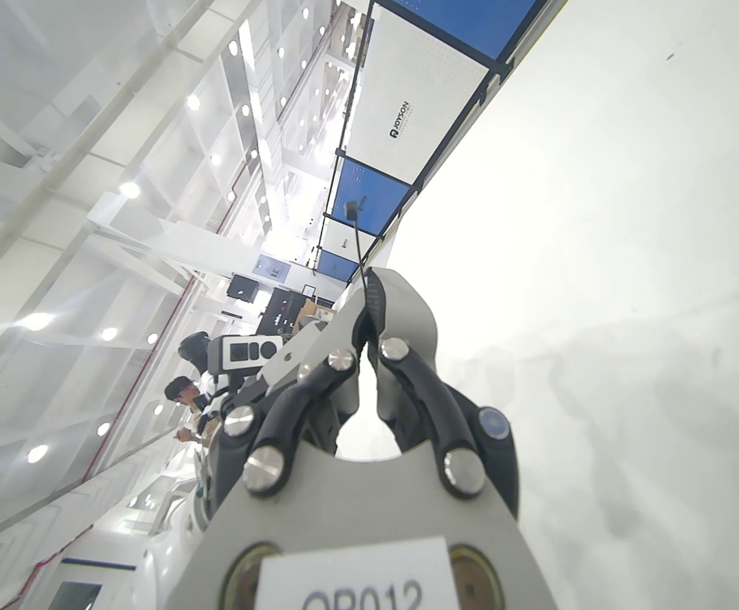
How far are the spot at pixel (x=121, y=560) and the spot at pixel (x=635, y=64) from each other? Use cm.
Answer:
946.1cm.
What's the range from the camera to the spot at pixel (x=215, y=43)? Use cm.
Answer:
567.2cm.
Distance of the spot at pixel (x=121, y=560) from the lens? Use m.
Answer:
5.266m.
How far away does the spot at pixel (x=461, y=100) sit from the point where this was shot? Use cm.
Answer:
225.2cm.
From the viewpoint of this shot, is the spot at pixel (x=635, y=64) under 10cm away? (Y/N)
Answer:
N.
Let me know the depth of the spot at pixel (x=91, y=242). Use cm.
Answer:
498.5cm.
